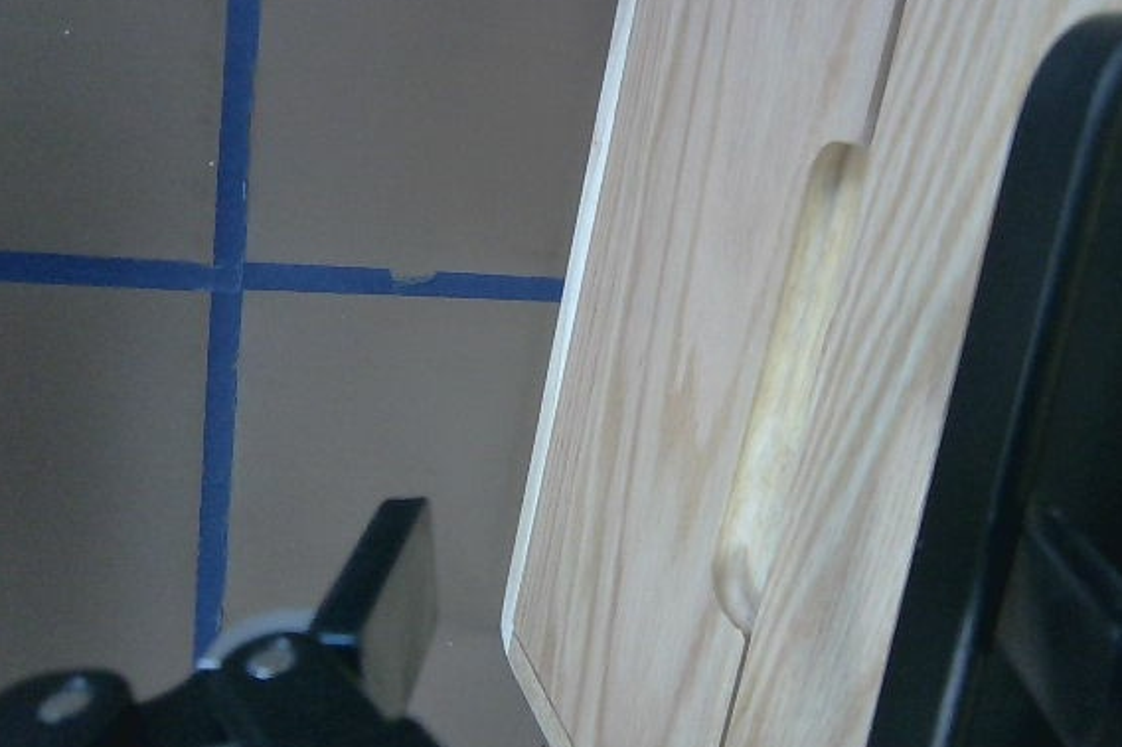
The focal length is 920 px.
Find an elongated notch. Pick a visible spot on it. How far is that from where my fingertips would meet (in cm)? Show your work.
Where the fingertips would meet: pixel (708, 523), depth ≈ 15.9 cm
Elongated notch: pixel (785, 421), depth ≈ 22.6 cm
Forward = object depth − fingertip depth = 22.6 − 15.9 = 6.7 cm
Right of the fingertips ≈ 2.3 cm
Down from the fingertips ≈ -0.9 cm
Distance = √(forward² + right² + down²) = √(6.7² + 2.3² + (-0.9)²) = 7.1 cm
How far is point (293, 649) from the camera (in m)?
0.102
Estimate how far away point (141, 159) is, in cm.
29.2
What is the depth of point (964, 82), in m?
0.182
